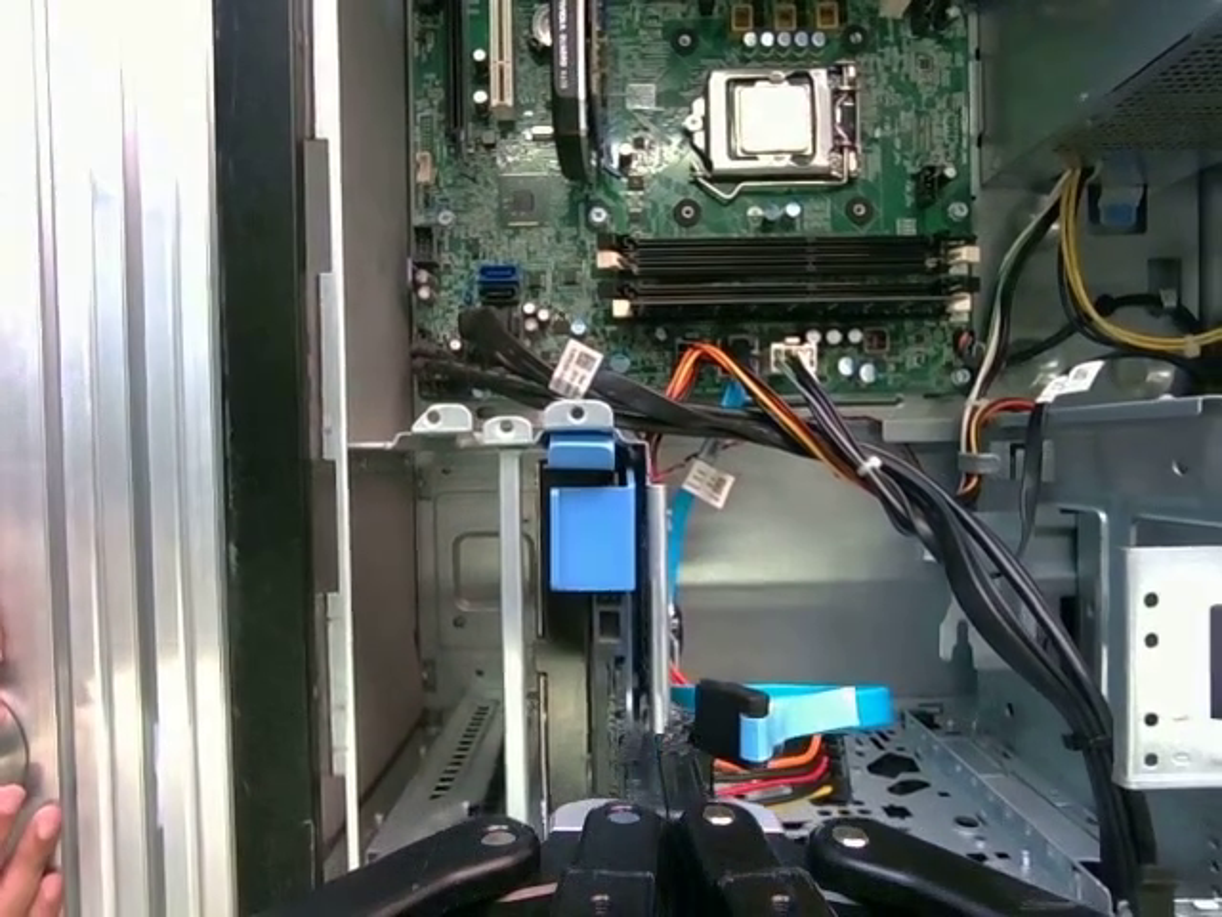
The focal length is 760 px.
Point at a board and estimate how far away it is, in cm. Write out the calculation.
Pixel: (493, 199)
Endpoints: (415, 198), (970, 198)
Size in pixels = 970 - 415 = 555 px
Actual size ≈ 24.3 cm
Depth = focal length · actual size / size in pixels = 760 · 24.3 / 555 = 33.3 cm
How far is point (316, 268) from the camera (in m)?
0.18
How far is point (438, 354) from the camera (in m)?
0.29
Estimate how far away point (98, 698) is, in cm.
34.9
